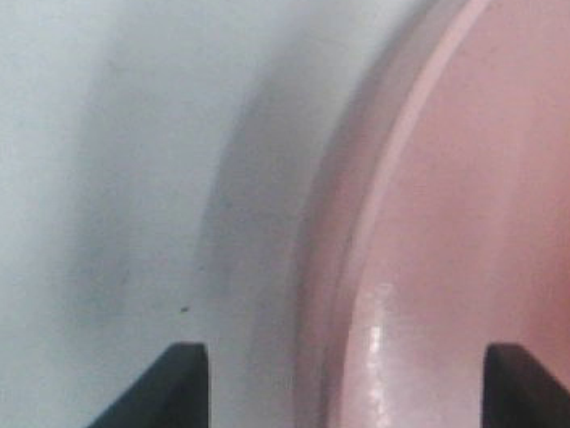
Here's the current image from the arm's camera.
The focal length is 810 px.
- Could you tell me how far apart pixel <36, 302> and the round pink plate @ <480, 236> really are (centimeters)?
- 9.3 cm
- what is distance of pixel <36, 302> to the camera
Give it in centimeters.
- 14.5 cm
- Now determine: pixel <501, 425> or the round pink plate @ <480, 236>, which is farther from the camera?
- the round pink plate @ <480, 236>
